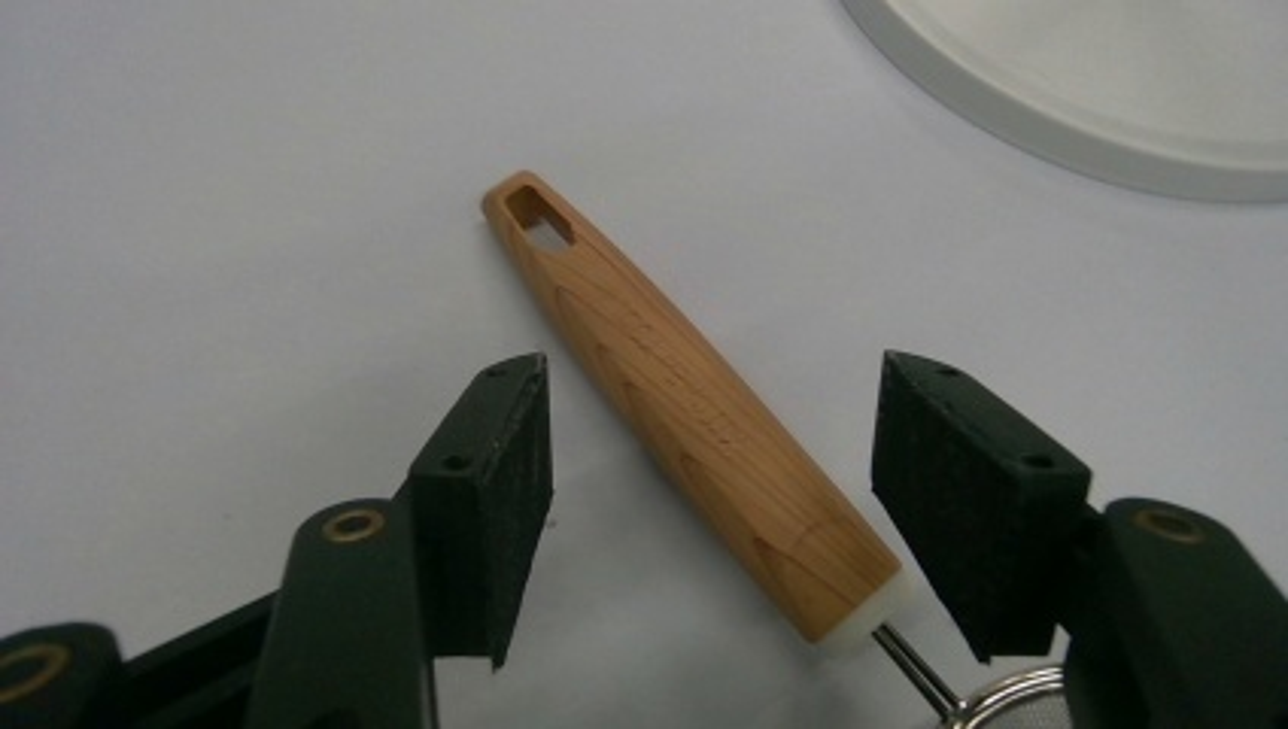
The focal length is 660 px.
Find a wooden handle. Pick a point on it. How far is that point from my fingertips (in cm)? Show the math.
Where the fingertips would meet: at (700, 408), depth ≈ 11.4 cm
Wooden handle: at (757, 487), depth ≈ 11.6 cm
Ahead = object depth - fingertip depth = 11.6 - 11.4 = 0.2 cm
Right of the fingertips ≈ 1.0 cm
Down from the fingertips ≈ 1.4 cm
Total distance = √(ahead² + right² + down²) = √(0.2² + 1.0² + 1.4²) = 1.7 cm
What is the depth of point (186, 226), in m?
0.155
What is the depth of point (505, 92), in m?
0.180
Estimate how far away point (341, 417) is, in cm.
13.7
